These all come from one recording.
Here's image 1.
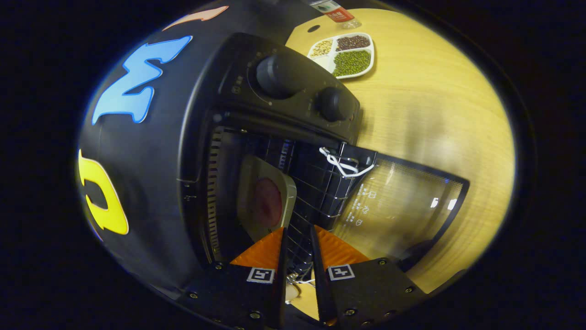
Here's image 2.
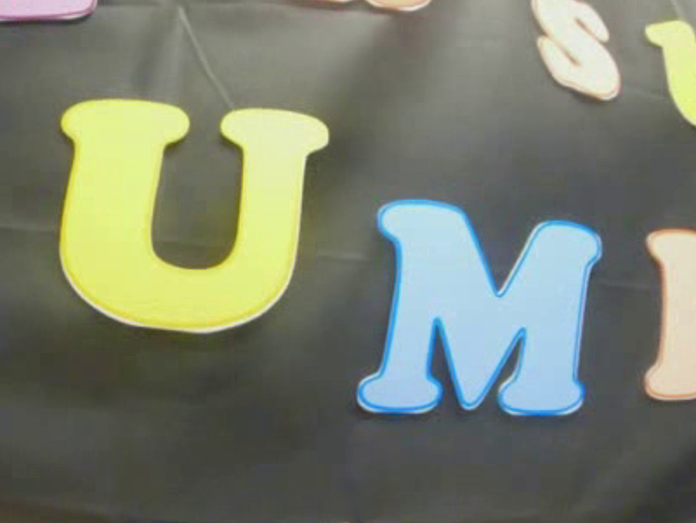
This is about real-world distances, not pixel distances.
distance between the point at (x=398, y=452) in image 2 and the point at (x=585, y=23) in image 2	853 mm
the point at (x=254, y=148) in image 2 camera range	702 mm
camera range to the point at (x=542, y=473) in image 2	746 mm
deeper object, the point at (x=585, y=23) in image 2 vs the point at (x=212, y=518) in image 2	the point at (x=585, y=23) in image 2
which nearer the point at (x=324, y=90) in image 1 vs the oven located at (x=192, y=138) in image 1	the oven located at (x=192, y=138) in image 1
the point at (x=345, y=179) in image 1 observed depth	138 mm
